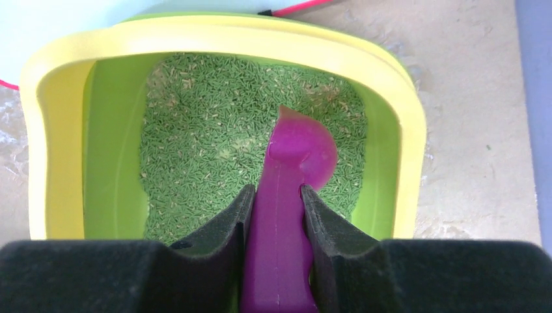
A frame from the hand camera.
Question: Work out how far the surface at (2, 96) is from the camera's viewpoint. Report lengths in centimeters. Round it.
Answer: 31 cm.

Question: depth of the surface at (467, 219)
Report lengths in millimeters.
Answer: 324 mm.

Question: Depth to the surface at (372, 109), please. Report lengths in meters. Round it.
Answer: 0.29 m.

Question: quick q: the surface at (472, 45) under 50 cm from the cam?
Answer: Yes.

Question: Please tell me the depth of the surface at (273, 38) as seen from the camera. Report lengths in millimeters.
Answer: 150 mm.

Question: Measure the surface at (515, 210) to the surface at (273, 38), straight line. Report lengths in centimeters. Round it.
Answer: 35 cm.

